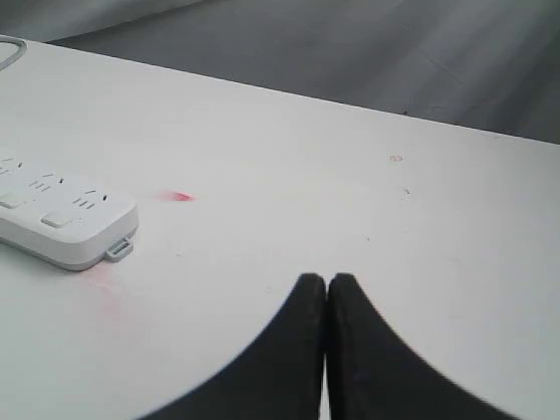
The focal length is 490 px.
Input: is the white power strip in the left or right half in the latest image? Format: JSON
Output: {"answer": "left"}
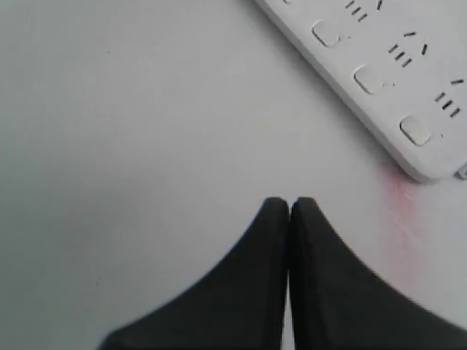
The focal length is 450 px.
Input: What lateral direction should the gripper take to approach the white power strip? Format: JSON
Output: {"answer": "right"}
